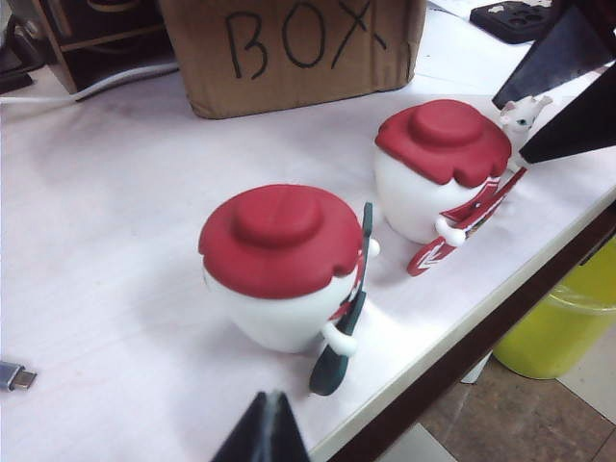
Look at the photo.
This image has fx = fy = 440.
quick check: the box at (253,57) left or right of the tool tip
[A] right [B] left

B

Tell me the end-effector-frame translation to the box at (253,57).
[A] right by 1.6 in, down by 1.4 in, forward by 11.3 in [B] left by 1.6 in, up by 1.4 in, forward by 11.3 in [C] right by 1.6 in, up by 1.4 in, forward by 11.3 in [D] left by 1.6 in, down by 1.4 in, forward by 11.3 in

B

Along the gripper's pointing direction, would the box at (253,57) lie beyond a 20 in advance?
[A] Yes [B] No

B

